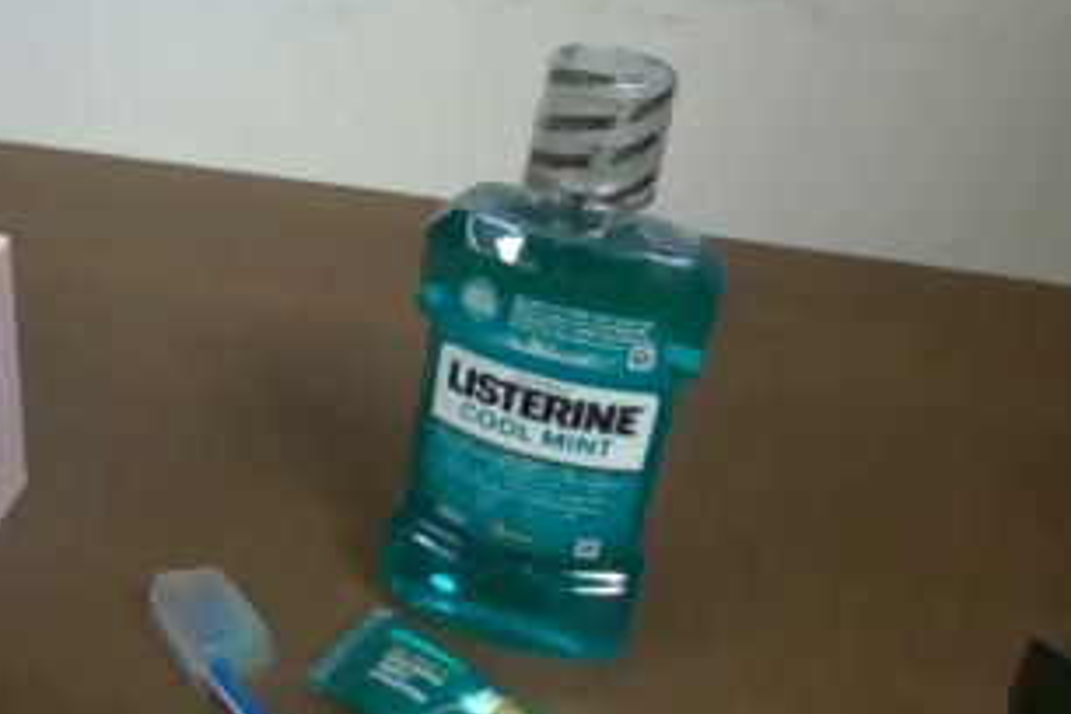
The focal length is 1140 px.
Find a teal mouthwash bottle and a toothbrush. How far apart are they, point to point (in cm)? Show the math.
Teal mouthwash bottle: at (568, 295), depth: about 27.9 cm
Toothbrush: at (201, 610), depth: about 32.9 cm
Offset in the image plane: about 13.4 cm
Depth offset = 32.9 - 27.9 = 5.0 cm
Straight-line distance = sqrt(offset in the image plane^2 + depth offset^2) = sqrt(13.4^2 + 5.0^2) = 14.3 cm
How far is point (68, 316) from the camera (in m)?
0.483
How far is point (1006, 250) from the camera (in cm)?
61.3
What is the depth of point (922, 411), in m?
0.486
